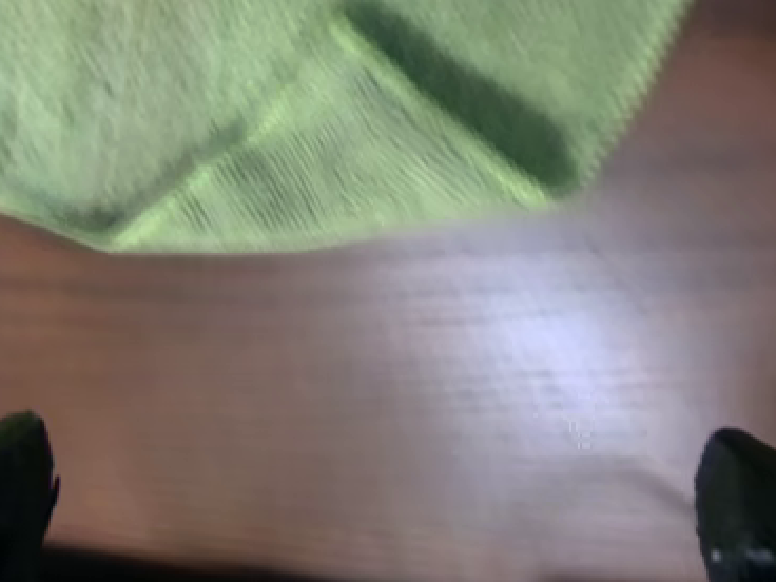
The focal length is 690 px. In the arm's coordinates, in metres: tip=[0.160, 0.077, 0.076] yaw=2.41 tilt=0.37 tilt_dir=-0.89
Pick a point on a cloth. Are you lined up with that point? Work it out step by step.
Cloth: at (205, 49)
Spot straight below the gripper: (502, 241)
Offset right in the picture ≈ -0.085 m
Offset up in the picture ≈ 0.044 m
Picture right, in the arm's axes = (cos(yaw), sin(yaw)) = (cos(2.41), sin(2.41)) = (-0.744, 0.668)
Picture up, in the arm's axes = (-sin(yaw), cos(yaw)) = (-0.668, -0.744)
Move = offset right × picture right + offset up × picture up = -0.085 × (-0.744, 0.668) + 0.044 × (-0.668, -0.744) = (0.034, -0.090) m
New position = tip + move = (0.160, 0.077) + (0.034, -0.090) = (0.194, -0.013) m
Distance to move = √(0.034² + (-0.090)²) = 0.096 m
Lined up (within 0.02 m)? 0.096 ≥ 0.02, so no
